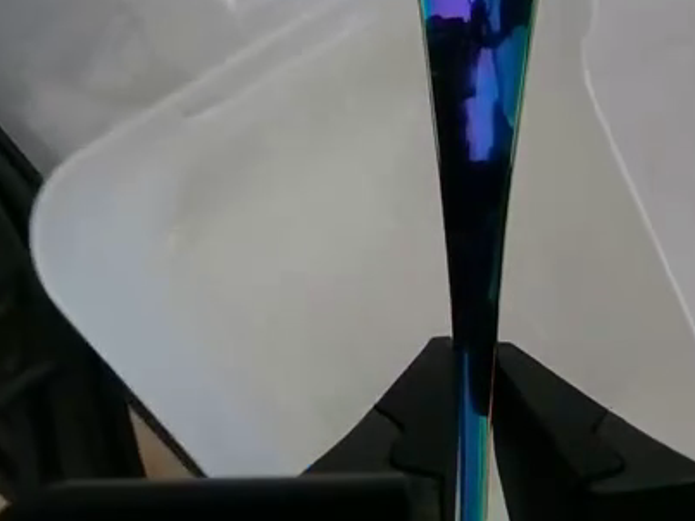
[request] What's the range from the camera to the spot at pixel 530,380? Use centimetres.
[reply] It's roughly 8.2 centimetres from the lens.
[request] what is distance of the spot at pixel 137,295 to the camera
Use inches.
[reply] 8.2 inches.
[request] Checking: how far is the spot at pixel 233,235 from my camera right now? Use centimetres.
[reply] Around 20.6 centimetres.
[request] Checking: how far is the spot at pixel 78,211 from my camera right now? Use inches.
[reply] Roughly 7.7 inches.
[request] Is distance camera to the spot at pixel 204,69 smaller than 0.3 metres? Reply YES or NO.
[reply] YES
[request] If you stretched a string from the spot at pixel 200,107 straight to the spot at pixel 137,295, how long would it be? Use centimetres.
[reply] I get 6.9 centimetres.
